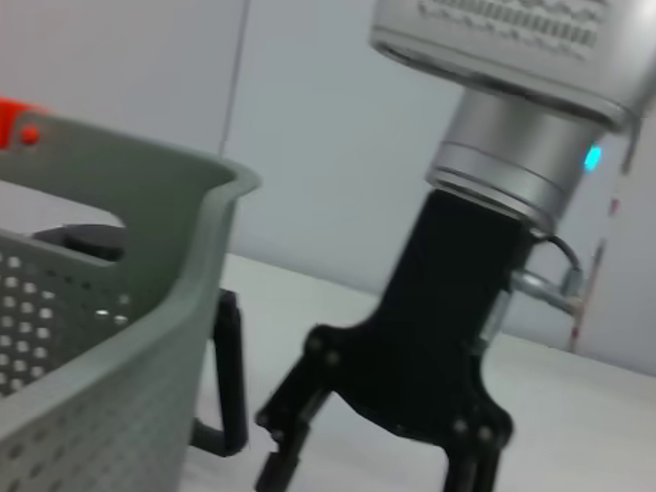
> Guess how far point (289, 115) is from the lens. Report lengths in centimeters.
Its depth is about 87.9 centimeters.
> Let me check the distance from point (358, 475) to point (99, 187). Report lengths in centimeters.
About 24.2 centimeters.
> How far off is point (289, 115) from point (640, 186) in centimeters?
About 33.4 centimeters.
